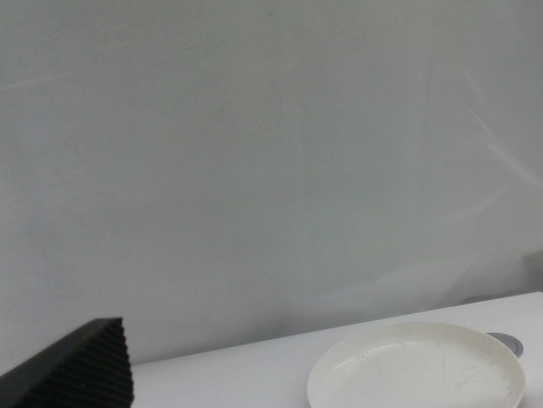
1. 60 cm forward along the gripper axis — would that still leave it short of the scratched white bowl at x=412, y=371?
No
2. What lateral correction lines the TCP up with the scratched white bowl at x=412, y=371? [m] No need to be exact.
right 0.07
